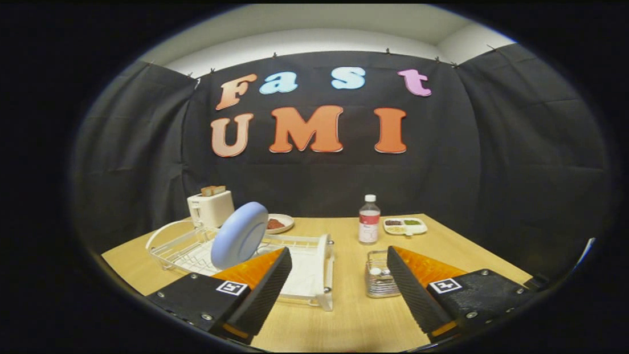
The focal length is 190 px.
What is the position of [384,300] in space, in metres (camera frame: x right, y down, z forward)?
(0.117, 0.250, 0.243)

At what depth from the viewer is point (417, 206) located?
77.7cm

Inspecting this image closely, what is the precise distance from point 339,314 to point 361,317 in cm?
3.8

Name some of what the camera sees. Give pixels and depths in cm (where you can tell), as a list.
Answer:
- white divided tray (405,226): 58.6 cm
- red label (369,219): 48.9 cm
- white wire dish rack (312,258)
- small clear mesh basket (379,274)
- table (334,321): 20.6 cm
- pale blue plate (240,235)

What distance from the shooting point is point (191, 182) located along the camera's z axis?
3.149ft

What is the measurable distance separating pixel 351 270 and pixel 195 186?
1.014 metres

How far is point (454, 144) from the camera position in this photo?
28.18 inches

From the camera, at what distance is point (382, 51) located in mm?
761

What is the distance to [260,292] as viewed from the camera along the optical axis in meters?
0.078

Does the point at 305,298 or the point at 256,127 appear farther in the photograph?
the point at 256,127

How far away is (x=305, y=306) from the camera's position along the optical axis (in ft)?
0.824

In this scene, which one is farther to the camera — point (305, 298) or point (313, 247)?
point (313, 247)

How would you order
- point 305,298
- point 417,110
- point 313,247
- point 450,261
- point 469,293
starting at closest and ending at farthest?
1. point 469,293
2. point 305,298
3. point 450,261
4. point 313,247
5. point 417,110

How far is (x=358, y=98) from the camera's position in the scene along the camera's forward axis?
0.781m

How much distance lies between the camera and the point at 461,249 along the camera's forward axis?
14.01 inches

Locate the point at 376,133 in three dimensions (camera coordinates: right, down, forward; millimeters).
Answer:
(272, -226, 783)

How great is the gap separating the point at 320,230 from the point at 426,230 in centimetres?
38.5

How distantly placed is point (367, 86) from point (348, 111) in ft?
0.602
